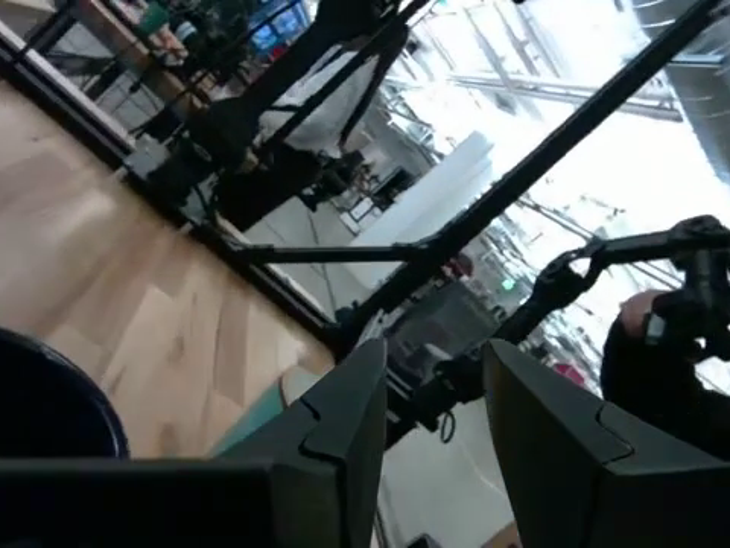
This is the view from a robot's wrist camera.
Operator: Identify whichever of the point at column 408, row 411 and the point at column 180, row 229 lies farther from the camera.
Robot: The point at column 408, row 411 is farther.
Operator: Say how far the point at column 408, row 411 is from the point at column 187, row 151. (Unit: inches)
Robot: Looks like 23.7 inches.
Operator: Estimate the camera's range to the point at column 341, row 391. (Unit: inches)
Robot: The point at column 341, row 391 sits about 3.1 inches away.
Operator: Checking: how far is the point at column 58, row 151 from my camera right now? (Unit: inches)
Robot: 23.6 inches or so.
